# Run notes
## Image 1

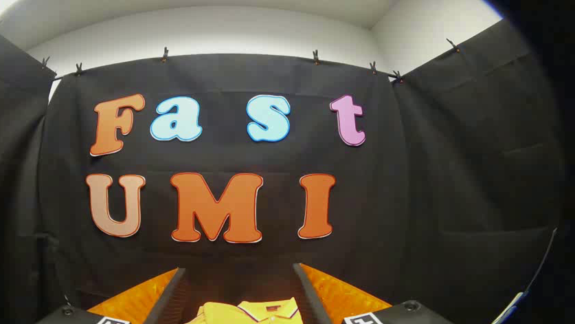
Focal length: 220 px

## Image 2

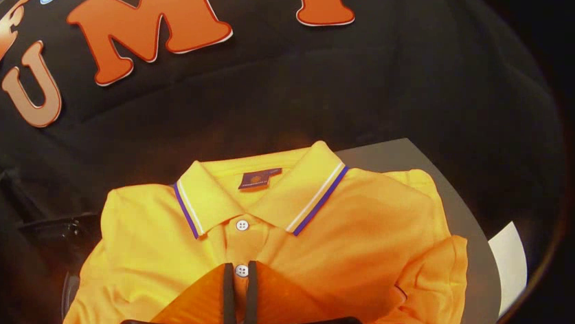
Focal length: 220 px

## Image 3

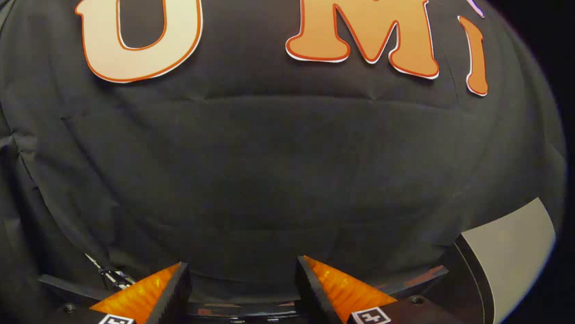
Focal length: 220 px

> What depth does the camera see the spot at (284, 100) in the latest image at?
15.3 inches or so.
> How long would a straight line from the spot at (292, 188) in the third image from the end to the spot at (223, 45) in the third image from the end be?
48.5 inches or so.
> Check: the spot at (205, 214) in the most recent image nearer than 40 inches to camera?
Yep
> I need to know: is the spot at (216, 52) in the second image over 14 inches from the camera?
Yep
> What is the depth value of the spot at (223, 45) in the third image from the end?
It's roughly 52.2 inches from the lens.
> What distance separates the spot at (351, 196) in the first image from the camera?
About 40.6 inches from the camera.
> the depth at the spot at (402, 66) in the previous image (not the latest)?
It's 22.6 inches away.
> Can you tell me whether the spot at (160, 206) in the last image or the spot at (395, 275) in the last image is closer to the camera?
The spot at (160, 206) in the last image, I think.
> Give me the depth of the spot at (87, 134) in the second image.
Estimated at 18.2 inches.
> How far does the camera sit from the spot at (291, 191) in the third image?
Roughly 19.2 inches.
